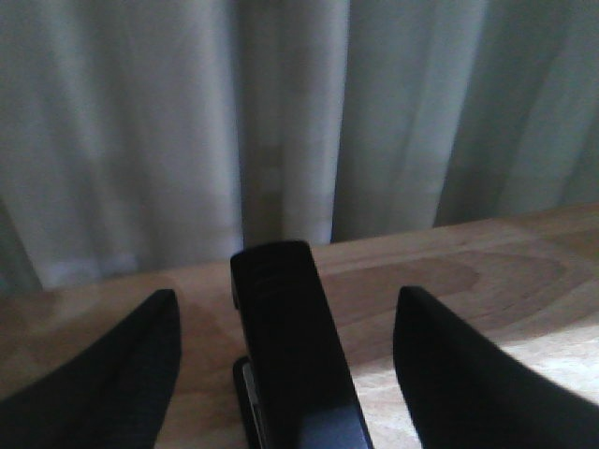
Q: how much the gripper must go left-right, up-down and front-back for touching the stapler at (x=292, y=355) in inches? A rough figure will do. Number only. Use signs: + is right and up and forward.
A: (+0, -2, +2)
